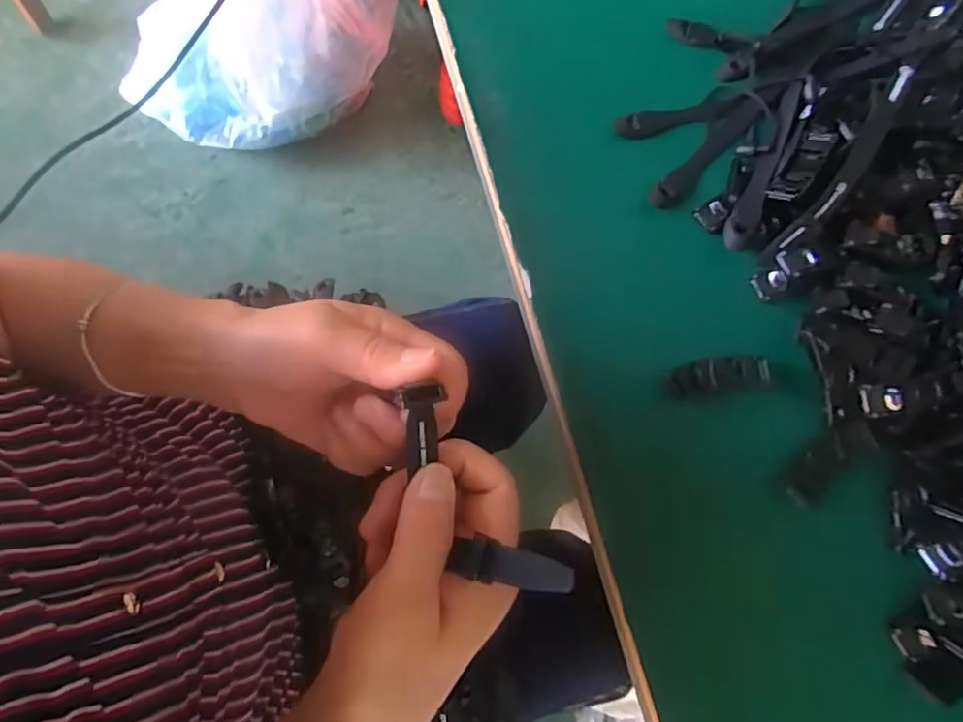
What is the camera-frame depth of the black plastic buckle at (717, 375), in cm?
33.6
